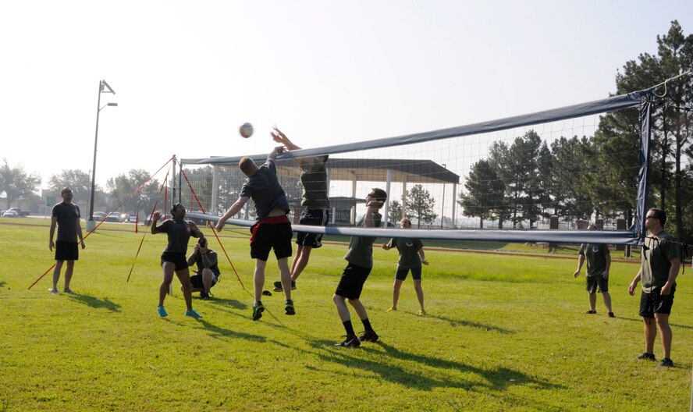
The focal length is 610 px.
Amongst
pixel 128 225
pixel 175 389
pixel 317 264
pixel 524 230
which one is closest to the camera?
pixel 175 389

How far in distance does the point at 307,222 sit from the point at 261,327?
1954mm

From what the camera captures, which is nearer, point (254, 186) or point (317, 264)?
point (254, 186)

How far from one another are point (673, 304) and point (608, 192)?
31.5ft

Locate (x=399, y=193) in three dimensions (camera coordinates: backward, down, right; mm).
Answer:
(-10078, -211, 864)

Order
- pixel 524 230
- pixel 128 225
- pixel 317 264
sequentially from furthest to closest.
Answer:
pixel 128 225 → pixel 317 264 → pixel 524 230

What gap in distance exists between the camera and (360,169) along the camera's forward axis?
10438 millimetres

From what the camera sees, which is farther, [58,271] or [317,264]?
[317,264]

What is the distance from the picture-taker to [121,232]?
4569cm

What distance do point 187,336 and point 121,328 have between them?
105 centimetres

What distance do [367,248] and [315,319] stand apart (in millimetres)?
2526

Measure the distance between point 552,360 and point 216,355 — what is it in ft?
14.5

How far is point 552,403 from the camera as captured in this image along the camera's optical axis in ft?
20.4

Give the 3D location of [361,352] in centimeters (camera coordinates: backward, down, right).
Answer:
(-823, 196, 20)

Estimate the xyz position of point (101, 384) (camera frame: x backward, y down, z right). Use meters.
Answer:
(-6.09, 1.77, -2.43)

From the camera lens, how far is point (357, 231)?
29.8ft

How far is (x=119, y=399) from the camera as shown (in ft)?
18.6

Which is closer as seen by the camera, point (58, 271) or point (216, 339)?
point (216, 339)

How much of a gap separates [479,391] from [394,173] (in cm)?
432

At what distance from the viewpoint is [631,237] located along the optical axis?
23.1 feet

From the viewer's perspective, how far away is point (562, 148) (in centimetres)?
753

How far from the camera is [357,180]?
35.0ft

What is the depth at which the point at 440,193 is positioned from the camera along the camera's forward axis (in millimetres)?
9180
